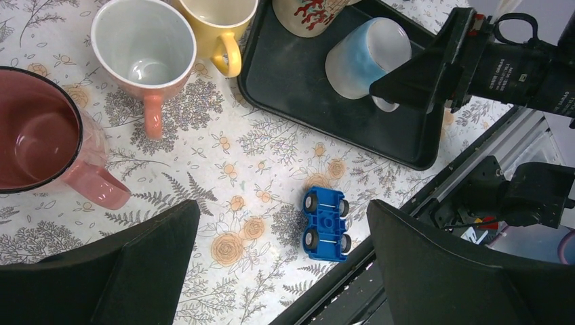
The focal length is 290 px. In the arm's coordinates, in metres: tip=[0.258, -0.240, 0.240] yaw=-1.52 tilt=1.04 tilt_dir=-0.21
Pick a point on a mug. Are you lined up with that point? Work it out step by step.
Mug: pixel (142, 34)
Going straight down, the gripper lands at: (213, 199)
Gap right in the image ≈ -0.084 m
Gap up in the image ≈ 0.164 m
Image right, in the arm's axes = (cos(yaw), sin(yaw)) = (cos(-1.52), sin(-1.52)) = (0.051, -0.999)
Image up, in the arm's axes = (-sin(yaw), cos(yaw)) = (0.999, 0.051)
Move = gap right × image right + gap up × image up = -0.084 × (0.051, -0.999) + 0.164 × (0.999, 0.051) = (0.160, 0.092) m
New position = tip + move = (0.258, -0.240) + (0.160, 0.092) = (0.418, -0.148) m
Length of the move = √(0.160² + 0.092²) = 0.185 m
Lined up (within 0.02 m)? 0.185 ≥ 0.02, so no
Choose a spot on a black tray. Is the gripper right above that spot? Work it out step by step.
Black tray: pixel (284, 86)
Going straight down, the gripper lands at: (213, 199)
Gap right in the image ≈ 0.091 m
Gap up in the image ≈ 0.157 m
Image right, in the arm's axes = (cos(yaw), sin(yaw)) = (cos(-1.52), sin(-1.52)) = (0.051, -0.999)
Image up, in the arm's axes = (-sin(yaw), cos(yaw)) = (0.999, 0.051)
Move = gap right × image right + gap up × image up = 0.091 × (0.051, -0.999) + 0.157 × (0.999, 0.051) = (0.161, -0.083) m
New position = tip + move = (0.258, -0.240) + (0.161, -0.083) = (0.419, -0.323) m
Length of the move = √(0.161² + (-0.083)²) = 0.181 m
Lined up (within 0.02 m)? 0.181 ≥ 0.02, so no
